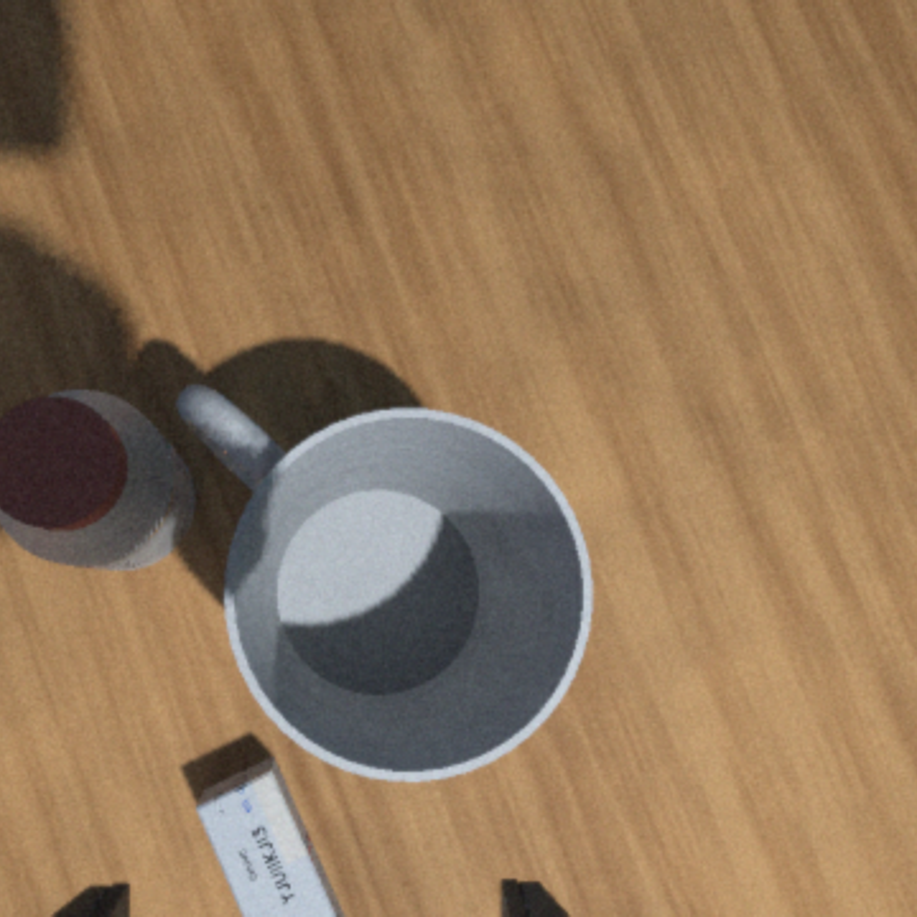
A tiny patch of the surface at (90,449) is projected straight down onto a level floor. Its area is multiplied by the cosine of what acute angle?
~0 deg
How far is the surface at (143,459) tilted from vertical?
~26 deg
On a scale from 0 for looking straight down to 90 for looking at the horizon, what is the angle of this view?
~11 deg
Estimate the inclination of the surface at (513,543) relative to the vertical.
~5 deg
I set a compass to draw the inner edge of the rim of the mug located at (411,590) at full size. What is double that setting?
~0.079 m
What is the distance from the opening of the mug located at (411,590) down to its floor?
~0.096 m
